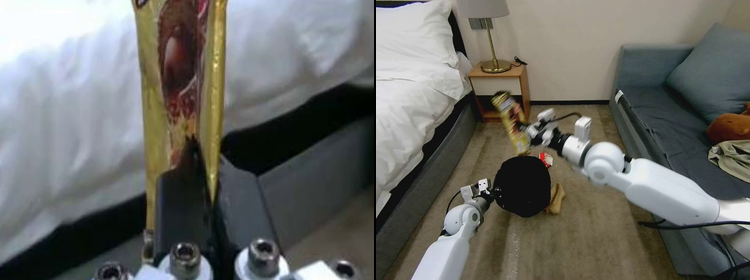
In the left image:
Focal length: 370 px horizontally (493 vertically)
- How much extra distance from the camera does point (362, 60) have compared with the wrapper at (177, 29), in inches? A rough figure will do. Write numbers in words.
- thirty-three inches
- Point (124, 104) or point (230, 130), farther from camera?
- point (230, 130)
- Which of the two, point (80, 195) or point (344, 223), is further from the camera?
- point (344, 223)
- Checking: how far is point (107, 219) from my camera right now, in inches? A rough figure will do. Write numbers in words.
- thirty-one inches
- Measure the straight-line distance from the wrapper at (177, 29) to point (230, 130). Use inches. A rough figure will do. Write numbers in words.
- twenty-eight inches
